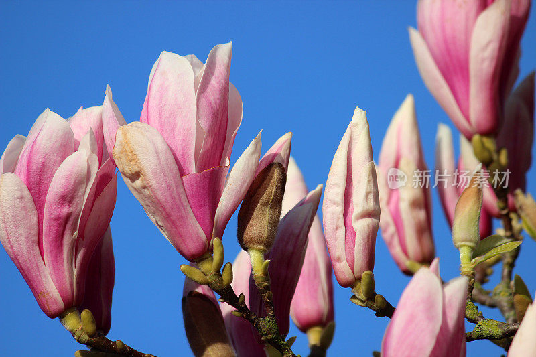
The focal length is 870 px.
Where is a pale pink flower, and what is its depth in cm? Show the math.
Pixel: (352, 204)
Opposite edges: (348, 286), (357, 108)
Size in the image = √((357 − 348)² + (286 − 108)²) = 178 px
Actual size ≈ 7.2 cm
Depth = focal length × actual size / size in the image = 870 × 7.2 / 178 = 35.2 cm
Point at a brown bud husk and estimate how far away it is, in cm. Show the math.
Pixel: (262, 209)
Opposite edges: (250, 248), (275, 162)
Size in the image = √((275 − 250)² + (248 − 162)²) = 90 px
Actual size ≈ 3.5 cm
Depth = focal length × actual size / size in the image = 870 × 3.5 / 90 = 33.8 cm
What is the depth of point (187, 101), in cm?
32.1
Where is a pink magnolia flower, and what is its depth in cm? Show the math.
Pixel: (186, 149)
Opposite edges: (184, 57), (190, 260)
Size in the image = √((190 − 184)² + (260 − 57)²) = 203 px
Actual size ≈ 7.6 cm
Depth = focal length × actual size / size in the image = 870 × 7.6 / 203 = 32.6 cm
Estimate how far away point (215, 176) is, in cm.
32.5
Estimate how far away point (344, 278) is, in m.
0.358
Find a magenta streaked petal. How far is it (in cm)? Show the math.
Pixel: (65, 218)
Opposite edges: (65, 305), (76, 151)
Size in the image = √((76 − 65)² + (305 − 151)²) = 154 px
Actual size ≈ 5.8 cm
Depth = focal length × actual size / size in the image = 870 × 5.8 / 154 = 32.8 cm
